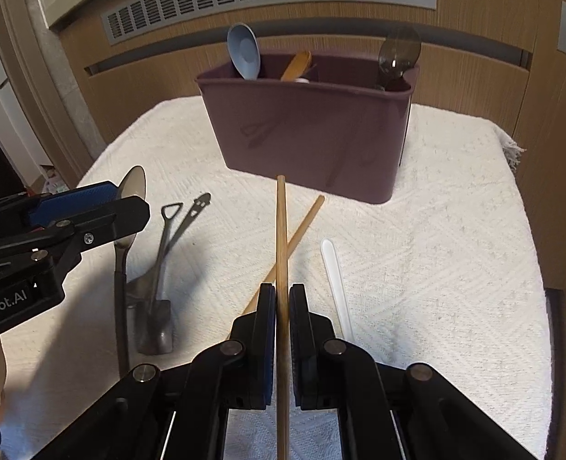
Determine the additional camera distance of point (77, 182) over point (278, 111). 428 mm
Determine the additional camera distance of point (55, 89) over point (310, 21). 140 mm
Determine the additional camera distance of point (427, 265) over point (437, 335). 34 mm
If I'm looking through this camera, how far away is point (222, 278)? 207 mm
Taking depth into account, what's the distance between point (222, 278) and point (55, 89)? 677 mm
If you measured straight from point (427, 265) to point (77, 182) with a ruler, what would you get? 831 mm
